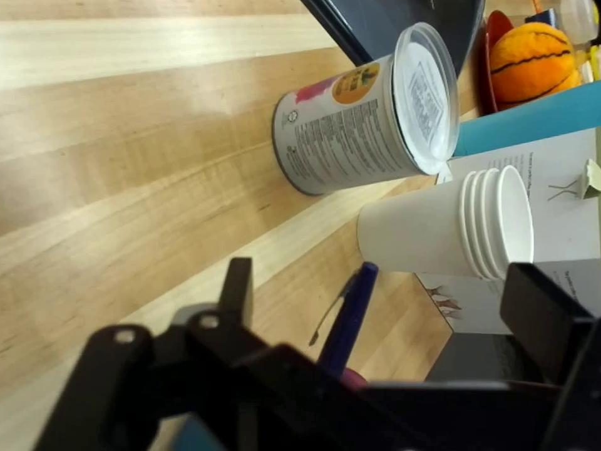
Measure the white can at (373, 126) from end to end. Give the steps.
Real span ≈ 12.3 cm
Opposite edges: (285, 175), (455, 82)
Span in pixels = √((455 − 285)² + (175 − 82)²) = 194 px
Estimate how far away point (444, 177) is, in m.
0.503
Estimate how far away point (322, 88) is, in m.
0.278
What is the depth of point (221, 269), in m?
0.255
